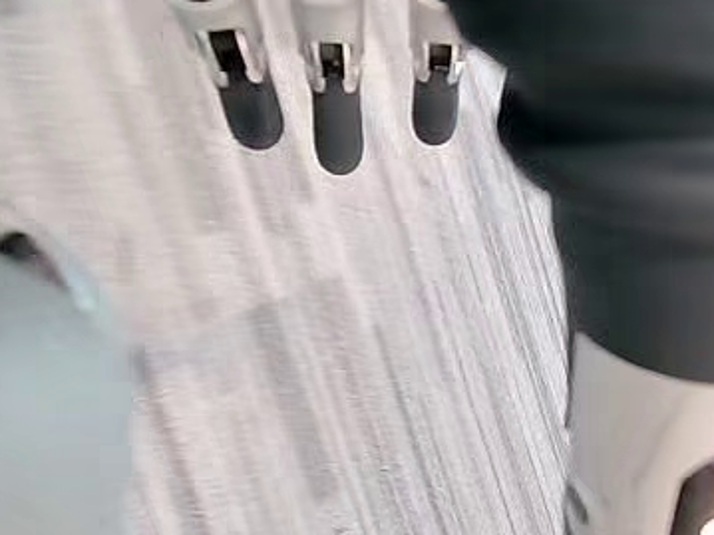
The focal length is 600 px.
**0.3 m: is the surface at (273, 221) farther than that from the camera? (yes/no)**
yes

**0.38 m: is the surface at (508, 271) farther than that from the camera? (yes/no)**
yes

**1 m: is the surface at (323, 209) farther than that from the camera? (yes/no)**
no

